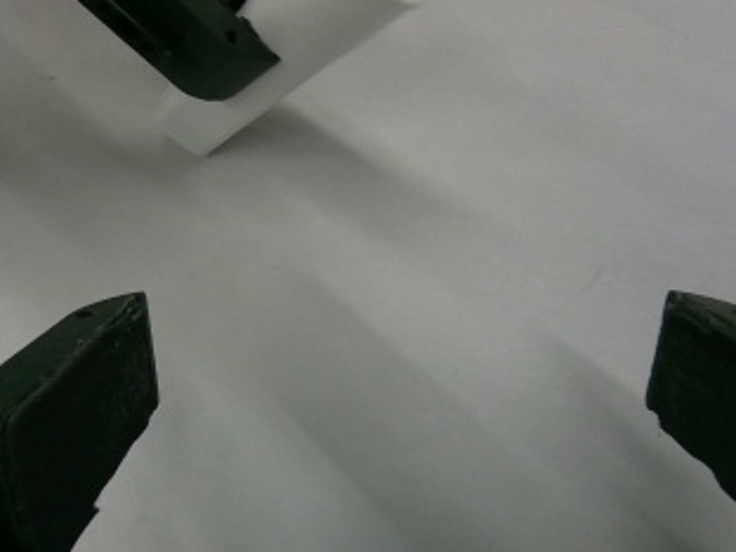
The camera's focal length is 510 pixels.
Range to the point at (x=156, y=274)? No need to be exact.
=> 144 mm
depth from camera for the point at (x=548, y=470)
No need to be exact.
=> 110 mm
I'm trying to figure out if the point at (x=29, y=307) or the point at (x=298, y=404) is closer to the camera. Which?
=> The point at (x=298, y=404)
please estimate depth for the point at (x=279, y=296)
No need to be exact.
=> 136 mm
Could you estimate how far the point at (x=704, y=138) is from the camera? No need to be exact.
=> 141 mm
what is distance of the point at (x=522, y=329) to the camera
No need to be exact.
=> 124 mm
